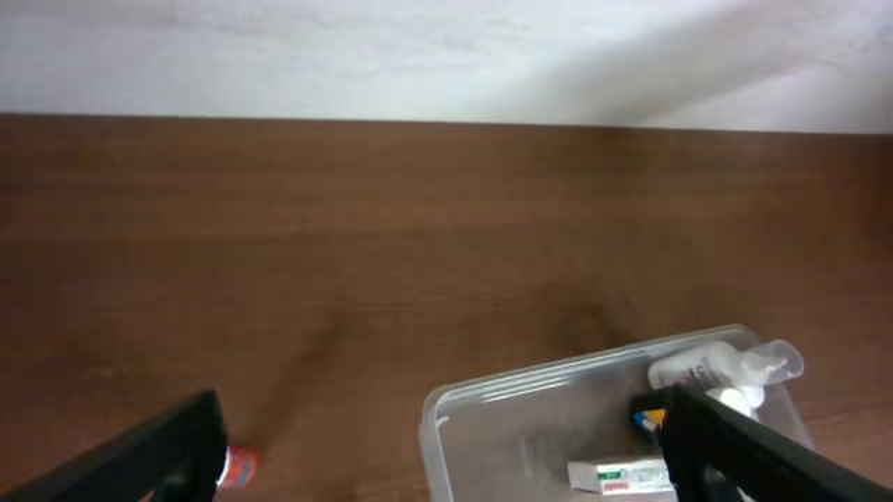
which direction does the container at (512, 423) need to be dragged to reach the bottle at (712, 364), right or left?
Right.

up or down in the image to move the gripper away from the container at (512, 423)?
Up.

